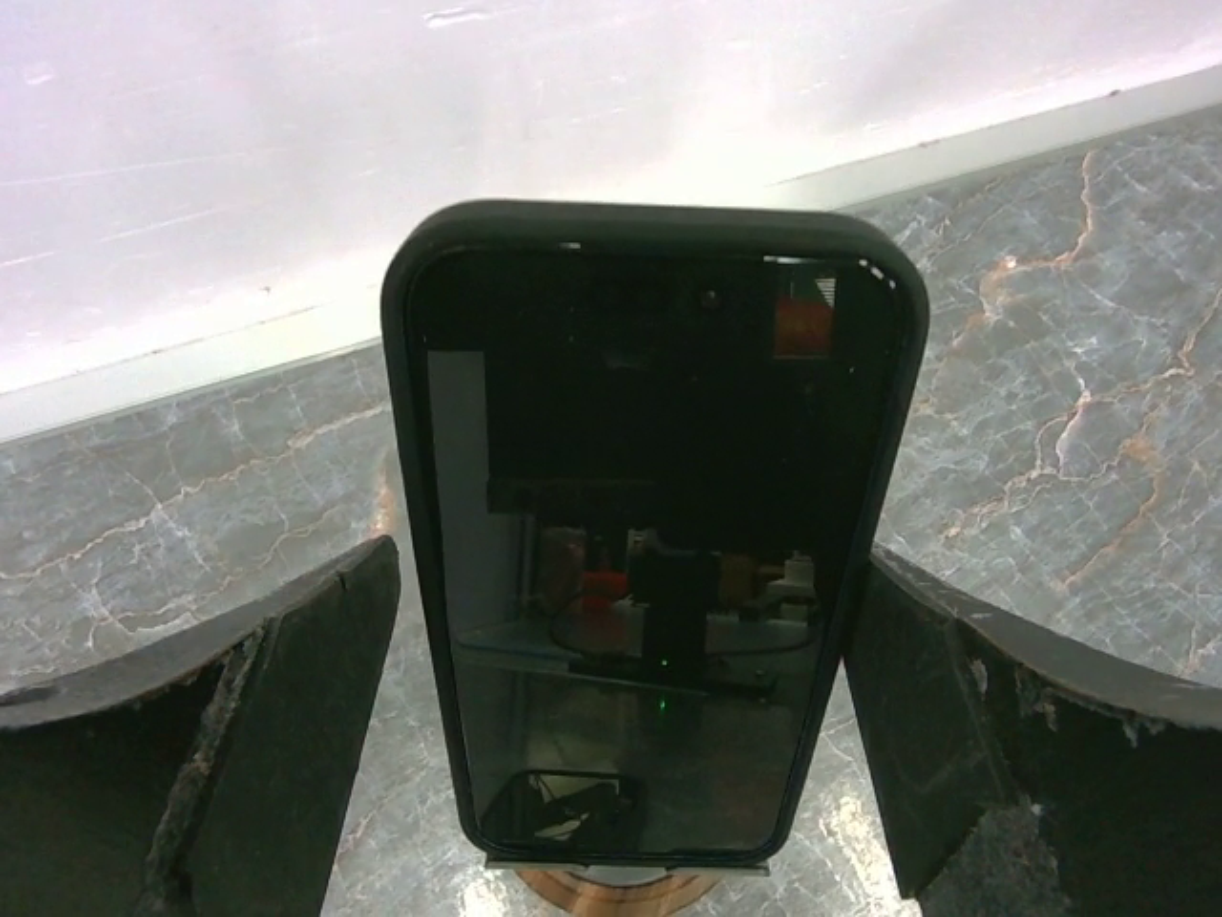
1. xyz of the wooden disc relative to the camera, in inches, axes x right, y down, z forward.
[0.7, 5.3, 9.1]
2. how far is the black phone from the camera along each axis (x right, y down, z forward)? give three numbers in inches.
[0.2, -0.3, 4.1]
